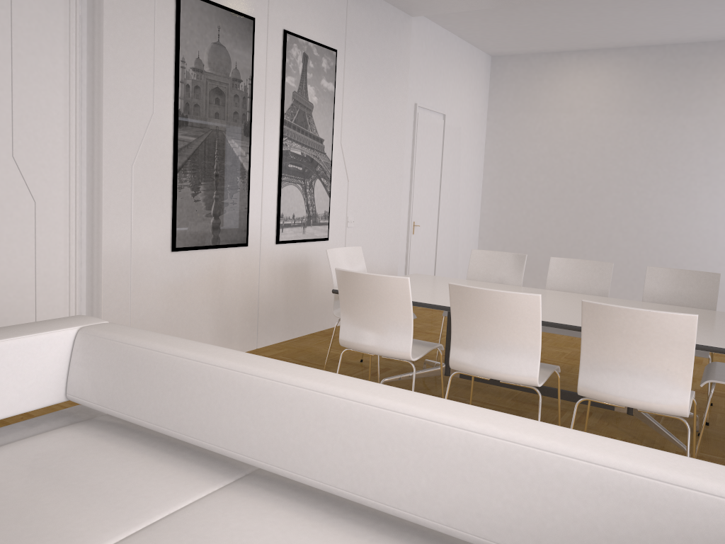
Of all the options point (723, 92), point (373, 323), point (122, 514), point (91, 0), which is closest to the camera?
point (122, 514)

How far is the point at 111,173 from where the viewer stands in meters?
3.93

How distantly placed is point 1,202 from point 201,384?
2.39 metres

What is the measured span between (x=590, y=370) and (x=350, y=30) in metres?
4.26

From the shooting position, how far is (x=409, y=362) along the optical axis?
11.5ft

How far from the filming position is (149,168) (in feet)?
13.7

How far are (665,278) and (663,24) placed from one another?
4.32m

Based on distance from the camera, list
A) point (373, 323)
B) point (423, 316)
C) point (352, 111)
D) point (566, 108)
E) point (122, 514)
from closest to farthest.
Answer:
point (122, 514) < point (373, 323) < point (352, 111) < point (423, 316) < point (566, 108)

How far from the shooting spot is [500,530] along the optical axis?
4.46 ft

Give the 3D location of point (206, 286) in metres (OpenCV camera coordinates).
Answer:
(-1.17, 0.21, 4.72)

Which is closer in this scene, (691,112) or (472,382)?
(472,382)

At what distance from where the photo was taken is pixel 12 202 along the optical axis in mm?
3581

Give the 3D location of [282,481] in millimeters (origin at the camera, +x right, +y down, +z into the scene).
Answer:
(-233, 644, 1819)

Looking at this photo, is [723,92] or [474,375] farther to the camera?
[723,92]

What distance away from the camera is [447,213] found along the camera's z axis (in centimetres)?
878

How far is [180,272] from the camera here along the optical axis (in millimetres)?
4486

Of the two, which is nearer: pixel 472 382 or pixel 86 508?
pixel 86 508

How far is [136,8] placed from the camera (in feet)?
13.0

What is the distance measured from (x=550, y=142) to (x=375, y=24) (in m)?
3.92

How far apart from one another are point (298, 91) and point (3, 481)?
4220mm

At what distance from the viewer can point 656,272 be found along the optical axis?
4566mm

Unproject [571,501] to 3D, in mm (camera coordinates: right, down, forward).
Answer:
(429, 500, 1292)

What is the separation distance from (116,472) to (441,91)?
7.20 meters
